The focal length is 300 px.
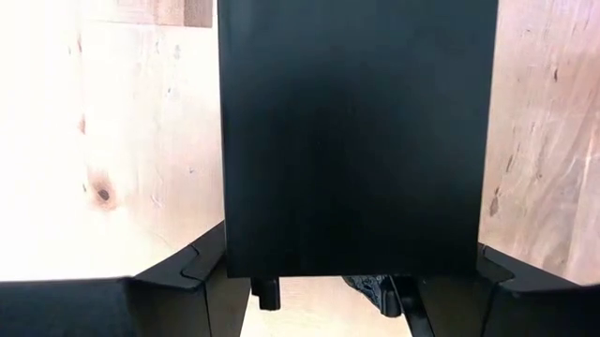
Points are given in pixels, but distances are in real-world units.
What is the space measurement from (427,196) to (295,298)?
2.93 inches

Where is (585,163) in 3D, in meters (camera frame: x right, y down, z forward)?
(0.102, -0.003, 0.109)

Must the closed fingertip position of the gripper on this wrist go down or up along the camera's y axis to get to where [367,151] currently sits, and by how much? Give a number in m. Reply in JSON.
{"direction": "up", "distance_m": 0.023}

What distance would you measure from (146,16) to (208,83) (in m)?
0.03

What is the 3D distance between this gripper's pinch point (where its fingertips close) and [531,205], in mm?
74

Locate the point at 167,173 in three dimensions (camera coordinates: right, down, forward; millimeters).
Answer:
(-47, 1, 106)

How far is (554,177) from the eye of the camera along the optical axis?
109 mm

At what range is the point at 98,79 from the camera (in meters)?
0.10

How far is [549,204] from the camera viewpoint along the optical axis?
0.363ft

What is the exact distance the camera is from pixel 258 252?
6.2 centimetres

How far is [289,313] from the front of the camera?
0.11 metres

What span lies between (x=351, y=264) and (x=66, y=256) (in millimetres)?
108

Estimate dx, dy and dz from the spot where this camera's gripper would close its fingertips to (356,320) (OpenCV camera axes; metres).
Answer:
(0.011, 0.038, 0.006)

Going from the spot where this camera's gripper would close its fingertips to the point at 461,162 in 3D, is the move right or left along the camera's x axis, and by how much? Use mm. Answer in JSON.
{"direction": "right", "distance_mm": 20}

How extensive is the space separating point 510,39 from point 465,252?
83 mm

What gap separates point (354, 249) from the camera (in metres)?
0.06

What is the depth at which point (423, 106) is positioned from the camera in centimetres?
5.7

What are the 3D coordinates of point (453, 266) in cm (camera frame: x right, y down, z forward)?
(3.1, 1.9, 6.1)

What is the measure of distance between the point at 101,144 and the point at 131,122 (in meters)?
0.01

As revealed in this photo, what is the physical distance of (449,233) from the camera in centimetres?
6.0

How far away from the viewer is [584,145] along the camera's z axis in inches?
4.24

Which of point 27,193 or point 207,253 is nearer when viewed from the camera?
point 207,253

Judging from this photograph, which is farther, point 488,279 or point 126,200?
point 126,200

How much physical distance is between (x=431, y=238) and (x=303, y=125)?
34 millimetres
